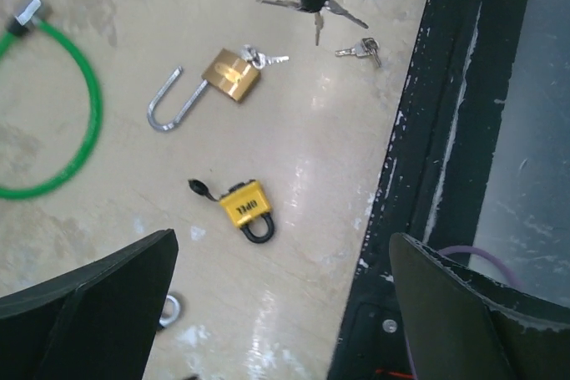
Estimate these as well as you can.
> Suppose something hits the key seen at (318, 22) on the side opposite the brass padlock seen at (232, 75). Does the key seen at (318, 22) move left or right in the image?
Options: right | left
left
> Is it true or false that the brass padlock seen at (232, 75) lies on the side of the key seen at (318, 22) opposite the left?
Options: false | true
false
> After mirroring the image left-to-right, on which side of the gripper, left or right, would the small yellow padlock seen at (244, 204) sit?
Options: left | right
right
